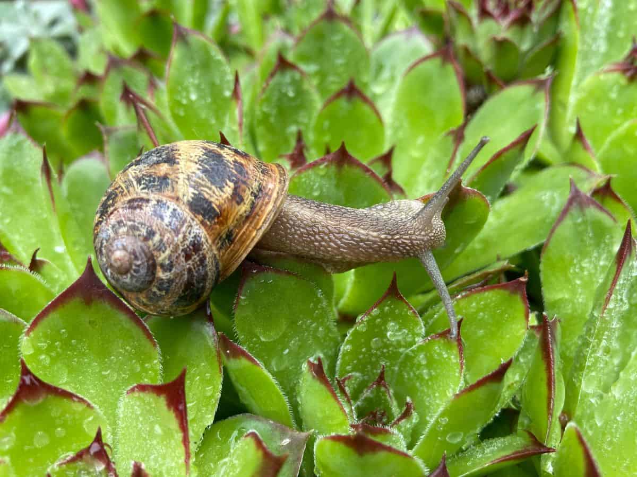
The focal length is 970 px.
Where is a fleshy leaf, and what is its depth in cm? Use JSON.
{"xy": [576, 264], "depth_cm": 14.2}
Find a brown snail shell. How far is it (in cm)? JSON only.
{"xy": [183, 222], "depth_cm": 14.1}
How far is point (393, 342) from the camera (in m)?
0.133
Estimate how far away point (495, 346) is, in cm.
13.3
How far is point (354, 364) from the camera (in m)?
0.134
